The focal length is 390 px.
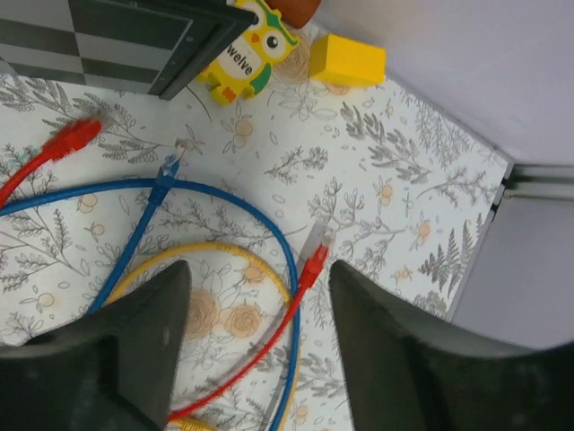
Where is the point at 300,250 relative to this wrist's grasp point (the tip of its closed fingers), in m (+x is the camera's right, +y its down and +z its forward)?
(0.021, 0.008, 0.163)

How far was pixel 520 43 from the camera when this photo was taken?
24.9cm

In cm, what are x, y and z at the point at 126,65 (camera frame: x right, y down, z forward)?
(-7.5, -7.0, 17.8)

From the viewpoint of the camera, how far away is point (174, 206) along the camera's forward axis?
0.26 m

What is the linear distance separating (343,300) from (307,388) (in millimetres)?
241

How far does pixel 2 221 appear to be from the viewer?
0.720 ft

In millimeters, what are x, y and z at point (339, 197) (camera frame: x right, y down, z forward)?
(42, -15, 321)

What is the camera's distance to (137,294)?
0.337ft

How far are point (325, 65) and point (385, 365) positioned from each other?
0.24 metres

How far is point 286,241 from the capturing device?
0.925ft

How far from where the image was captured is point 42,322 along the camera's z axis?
236 millimetres

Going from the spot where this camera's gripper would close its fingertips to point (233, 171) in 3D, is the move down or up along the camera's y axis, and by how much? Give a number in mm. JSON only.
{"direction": "up", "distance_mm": 52}

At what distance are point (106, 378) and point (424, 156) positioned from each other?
33.7cm

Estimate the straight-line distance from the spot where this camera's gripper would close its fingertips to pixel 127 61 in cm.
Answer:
10.9

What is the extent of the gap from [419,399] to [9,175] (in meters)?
0.25

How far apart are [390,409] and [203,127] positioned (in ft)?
0.74

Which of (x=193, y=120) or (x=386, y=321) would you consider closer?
(x=386, y=321)

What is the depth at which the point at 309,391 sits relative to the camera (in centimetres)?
33.3

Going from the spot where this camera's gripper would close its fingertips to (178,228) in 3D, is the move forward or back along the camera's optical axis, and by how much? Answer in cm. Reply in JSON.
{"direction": "forward", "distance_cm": 11.8}

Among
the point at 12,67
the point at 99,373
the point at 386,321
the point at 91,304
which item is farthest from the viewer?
the point at 91,304

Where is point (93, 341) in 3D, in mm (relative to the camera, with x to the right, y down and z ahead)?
(-36, 23, 69)

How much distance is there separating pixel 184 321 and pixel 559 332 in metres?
0.38

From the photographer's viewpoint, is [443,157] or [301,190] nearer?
[301,190]

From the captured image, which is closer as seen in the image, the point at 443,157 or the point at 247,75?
the point at 247,75

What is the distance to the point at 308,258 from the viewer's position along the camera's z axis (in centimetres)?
31.4

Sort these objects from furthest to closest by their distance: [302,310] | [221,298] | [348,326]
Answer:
[302,310] → [221,298] → [348,326]

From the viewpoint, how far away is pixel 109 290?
24.8cm
